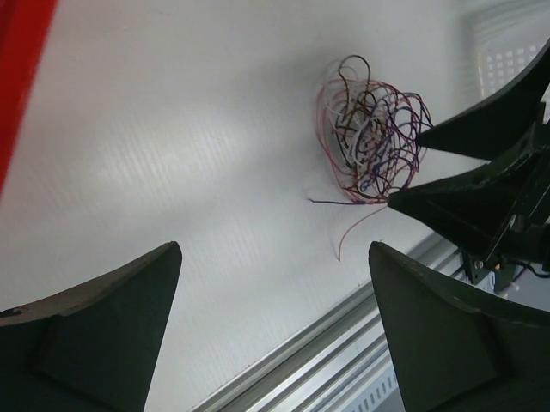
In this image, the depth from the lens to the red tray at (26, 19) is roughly 0.164 meters.
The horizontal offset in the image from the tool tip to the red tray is 0.115 meters to the left.
